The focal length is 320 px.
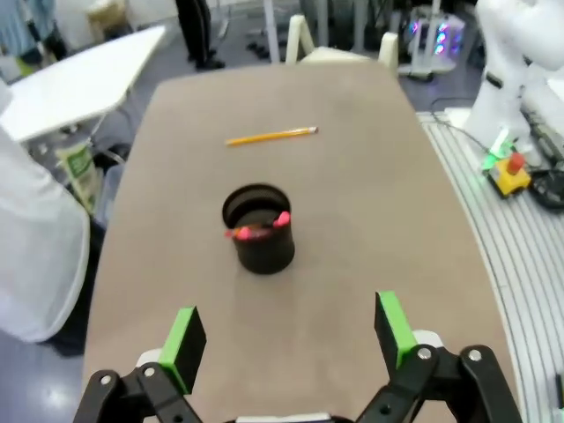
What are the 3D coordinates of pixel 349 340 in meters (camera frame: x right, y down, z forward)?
(0.083, 0.153, 0.376)

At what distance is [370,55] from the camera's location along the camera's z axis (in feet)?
7.356

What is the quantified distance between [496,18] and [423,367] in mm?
737

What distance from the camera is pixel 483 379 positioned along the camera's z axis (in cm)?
7.6

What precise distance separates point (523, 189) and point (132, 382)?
83.2cm

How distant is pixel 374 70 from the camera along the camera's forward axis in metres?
0.728

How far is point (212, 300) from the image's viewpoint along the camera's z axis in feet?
1.381

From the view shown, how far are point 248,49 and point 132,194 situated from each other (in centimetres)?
266.0

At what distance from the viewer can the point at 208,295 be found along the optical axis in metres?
0.425

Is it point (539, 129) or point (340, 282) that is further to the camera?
point (539, 129)

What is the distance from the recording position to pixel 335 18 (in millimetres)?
2382

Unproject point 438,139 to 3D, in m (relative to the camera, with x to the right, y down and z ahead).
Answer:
(0.407, -0.208, 0.756)

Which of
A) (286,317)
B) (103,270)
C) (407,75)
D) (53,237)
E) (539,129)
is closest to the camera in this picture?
(286,317)

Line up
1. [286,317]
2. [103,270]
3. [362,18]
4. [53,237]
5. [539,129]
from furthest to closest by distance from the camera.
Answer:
[362,18], [539,129], [53,237], [103,270], [286,317]

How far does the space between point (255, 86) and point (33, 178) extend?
0.524 m

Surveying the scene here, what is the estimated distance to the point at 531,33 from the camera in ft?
1.354

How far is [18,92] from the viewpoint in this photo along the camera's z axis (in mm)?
969

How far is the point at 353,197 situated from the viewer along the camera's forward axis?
0.500 m

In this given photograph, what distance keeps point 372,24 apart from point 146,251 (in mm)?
2555

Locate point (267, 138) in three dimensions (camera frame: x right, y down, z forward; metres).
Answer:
(-0.030, -0.151, 0.592)

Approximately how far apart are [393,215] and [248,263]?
0.234m

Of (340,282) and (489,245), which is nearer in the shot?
(340,282)

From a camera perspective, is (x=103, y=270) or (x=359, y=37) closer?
(x=103, y=270)
